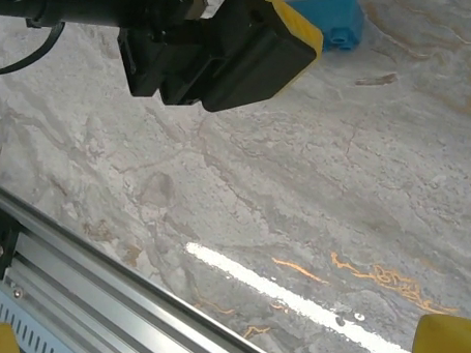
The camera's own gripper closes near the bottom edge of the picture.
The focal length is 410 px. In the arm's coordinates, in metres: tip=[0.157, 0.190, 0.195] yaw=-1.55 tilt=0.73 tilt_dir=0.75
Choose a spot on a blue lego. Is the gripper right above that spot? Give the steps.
Blue lego: at (337, 16)
Going straight down, the gripper lands at: (366, 259)
Error right in the picture ≈ -0.003 m
Error up in the picture ≈ 0.142 m
Picture right, in the arm's axes = (cos(yaw), sin(yaw)) = (cos(-1.55), sin(-1.55)) = (0.021, -1.000)
Picture up, in the arm's axes = (-sin(yaw), cos(yaw)) = (1.000, 0.021)
Move = error right * picture right + error up * picture up = -0.003 * (0.021, -1.000) + 0.142 * (1.000, 0.021) = (0.142, 0.006) m
Target = tip + move = (0.157, 0.190) + (0.142, 0.006) = (0.299, 0.196) m
Length of the move = sqrt(0.142^2 + 0.006^2) = 0.142 m
Lined up (within 0.02 m)? 0.142 >= 0.02, so no
